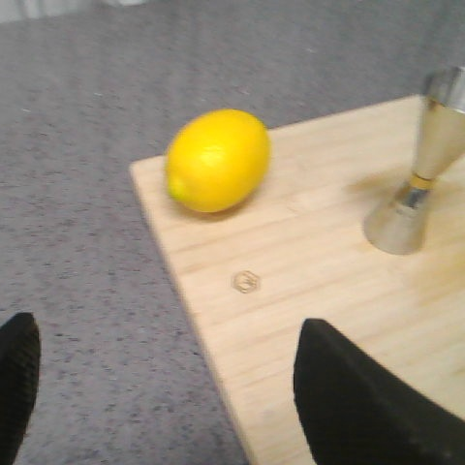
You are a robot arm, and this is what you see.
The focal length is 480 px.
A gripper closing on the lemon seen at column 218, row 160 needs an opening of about 7.1 centimeters.
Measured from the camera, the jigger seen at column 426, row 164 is 27.5 centimeters away.
